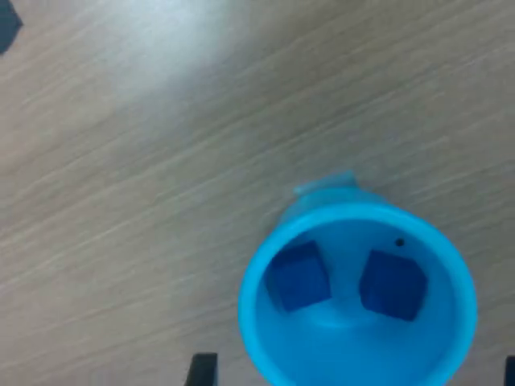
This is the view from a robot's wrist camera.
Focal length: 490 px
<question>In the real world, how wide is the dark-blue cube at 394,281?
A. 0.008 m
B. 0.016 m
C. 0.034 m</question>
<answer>C</answer>
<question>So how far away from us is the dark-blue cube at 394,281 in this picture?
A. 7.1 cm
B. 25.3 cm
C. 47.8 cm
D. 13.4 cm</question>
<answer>B</answer>
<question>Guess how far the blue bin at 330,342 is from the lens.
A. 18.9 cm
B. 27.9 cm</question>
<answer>B</answer>
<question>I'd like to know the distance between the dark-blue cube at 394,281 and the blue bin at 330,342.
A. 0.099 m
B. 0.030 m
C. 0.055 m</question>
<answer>C</answer>
